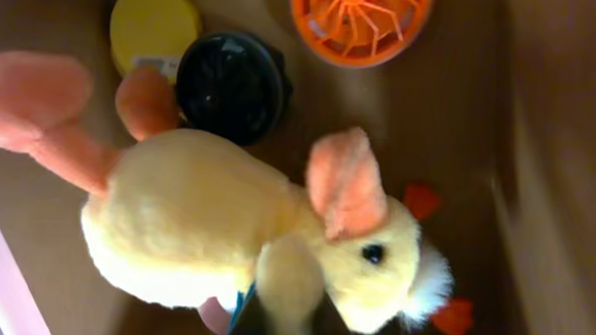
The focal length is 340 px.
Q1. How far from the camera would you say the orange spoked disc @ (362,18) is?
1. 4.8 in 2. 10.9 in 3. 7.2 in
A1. 1. 4.8 in

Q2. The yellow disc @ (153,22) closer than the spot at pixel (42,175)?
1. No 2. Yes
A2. 1. No

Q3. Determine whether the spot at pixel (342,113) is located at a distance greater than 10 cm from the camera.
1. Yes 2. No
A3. 1. Yes

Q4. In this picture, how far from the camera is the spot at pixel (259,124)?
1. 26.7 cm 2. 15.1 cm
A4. 2. 15.1 cm

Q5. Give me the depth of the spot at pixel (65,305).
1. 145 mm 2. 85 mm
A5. 1. 145 mm

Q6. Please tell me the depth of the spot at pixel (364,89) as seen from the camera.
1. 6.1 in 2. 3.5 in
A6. 1. 6.1 in

